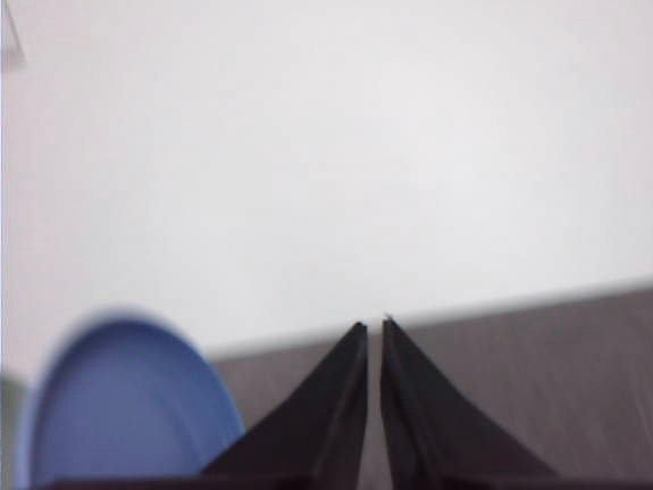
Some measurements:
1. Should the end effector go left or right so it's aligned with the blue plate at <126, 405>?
left
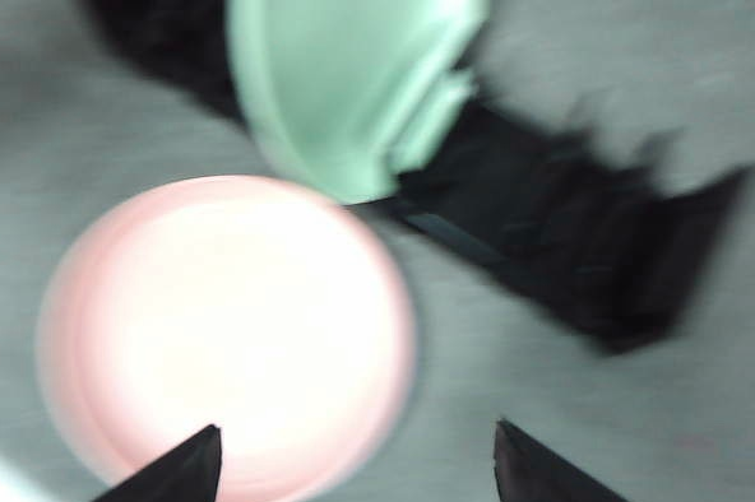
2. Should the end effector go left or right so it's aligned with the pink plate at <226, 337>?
left
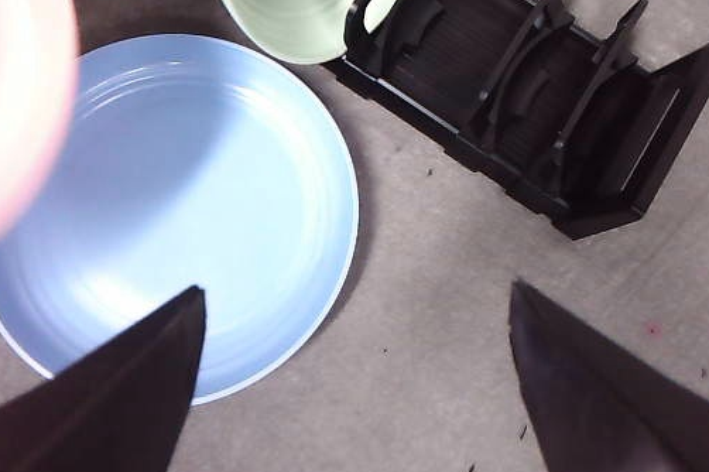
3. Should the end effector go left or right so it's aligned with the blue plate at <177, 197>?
left
